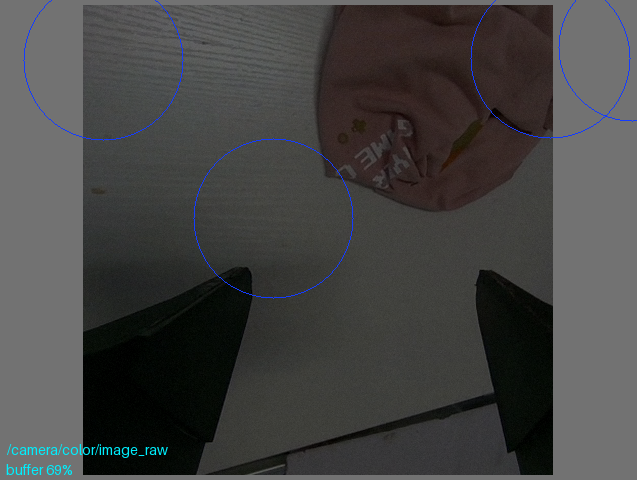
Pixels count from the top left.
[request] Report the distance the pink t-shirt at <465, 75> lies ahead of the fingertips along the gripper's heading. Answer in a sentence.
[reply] The pink t-shirt at <465, 75> is 16.7 cm ahead.
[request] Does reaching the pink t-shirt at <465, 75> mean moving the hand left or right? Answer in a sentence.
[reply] For the pink t-shirt at <465, 75>, it's right.
